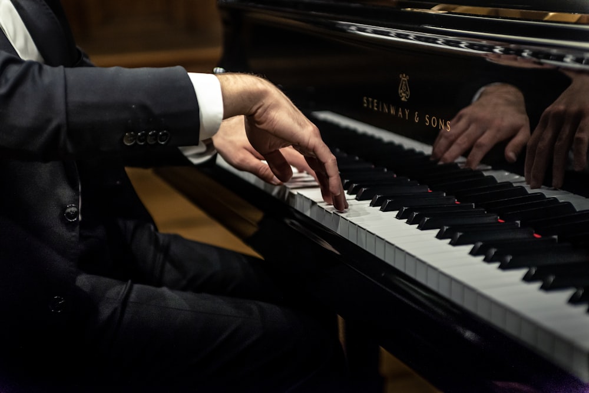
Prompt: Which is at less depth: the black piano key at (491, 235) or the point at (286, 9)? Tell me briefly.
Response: Closer: the black piano key at (491, 235)

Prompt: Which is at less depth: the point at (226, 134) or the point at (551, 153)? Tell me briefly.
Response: Closer: the point at (551, 153)

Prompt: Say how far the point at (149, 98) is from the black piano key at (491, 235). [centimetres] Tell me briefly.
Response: About 35.3 cm apart.

